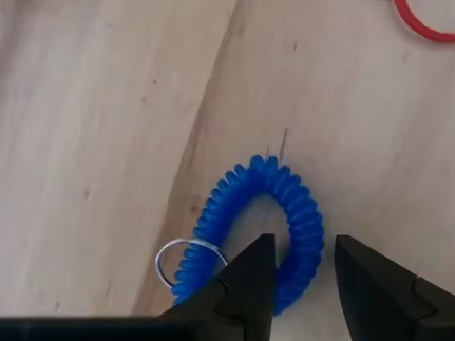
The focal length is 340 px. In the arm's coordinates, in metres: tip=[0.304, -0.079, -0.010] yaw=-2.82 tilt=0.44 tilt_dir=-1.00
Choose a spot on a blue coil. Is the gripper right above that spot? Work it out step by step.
Blue coil: pixel (271, 227)
Spot straight below the gripper: (308, 252)
Error right in the image ~ -0.012 m
Error up in the image ~ 0.007 m
Image right, in the arm's axes = (cos(yaw), sin(yaw)) = (cos(-2.82), sin(-2.82)) = (-0.949, -0.316)
Image up, in the arm's axes = (-sin(yaw), cos(yaw)) = (0.316, -0.949)
Move = error right * image right + error up * image up = -0.012 * (-0.949, -0.316) + 0.007 * (0.316, -0.949) = (0.014, -0.003) m
Target = tip + move = (0.304, -0.079) + (0.014, -0.003) = (0.318, -0.082) m
Distance to move = sqrt(0.014**2 + (-0.003)**2) = 0.014 m
Lined up (within 0.02 m)? 0.014 < 0.02, so yes
